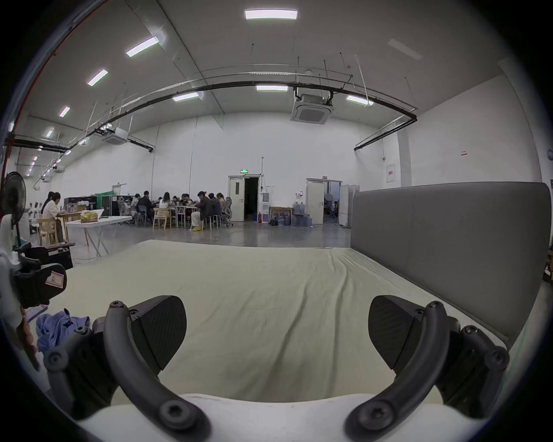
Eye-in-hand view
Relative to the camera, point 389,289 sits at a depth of 0.6 metres.
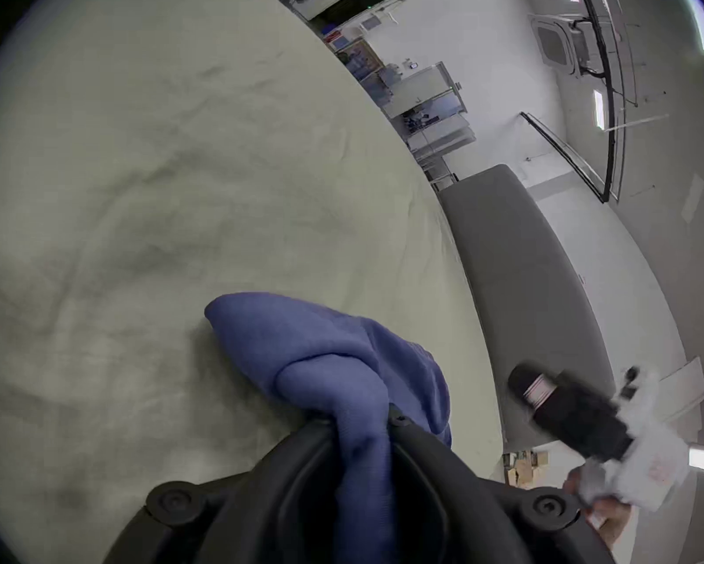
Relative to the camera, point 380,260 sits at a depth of 0.3 metres.
